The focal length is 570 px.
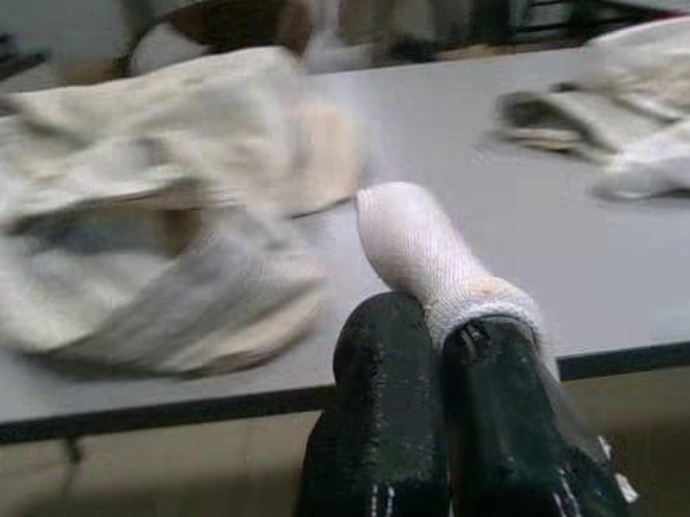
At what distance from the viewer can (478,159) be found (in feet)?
1.562

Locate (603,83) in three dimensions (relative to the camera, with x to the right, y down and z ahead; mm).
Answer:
(230, -156, 502)

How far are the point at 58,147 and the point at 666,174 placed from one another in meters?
0.433

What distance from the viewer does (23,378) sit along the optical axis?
0.276 metres

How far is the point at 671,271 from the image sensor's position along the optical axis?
0.978 feet

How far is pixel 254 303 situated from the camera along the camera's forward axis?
0.249 m

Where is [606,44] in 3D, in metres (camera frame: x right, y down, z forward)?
(0.230, -0.189, 0.496)

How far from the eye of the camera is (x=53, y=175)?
39.2cm

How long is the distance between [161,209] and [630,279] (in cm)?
23.9

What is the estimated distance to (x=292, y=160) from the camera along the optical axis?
414mm

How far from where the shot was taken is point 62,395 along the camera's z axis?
26.2 centimetres

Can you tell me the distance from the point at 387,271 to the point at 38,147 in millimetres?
422

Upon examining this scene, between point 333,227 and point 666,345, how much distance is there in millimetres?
216

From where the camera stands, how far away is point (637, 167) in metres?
0.378

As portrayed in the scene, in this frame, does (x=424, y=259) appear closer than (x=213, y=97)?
Yes

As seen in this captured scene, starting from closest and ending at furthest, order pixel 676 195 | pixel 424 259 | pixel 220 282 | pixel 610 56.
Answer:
1. pixel 424 259
2. pixel 220 282
3. pixel 676 195
4. pixel 610 56

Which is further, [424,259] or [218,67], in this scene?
[218,67]
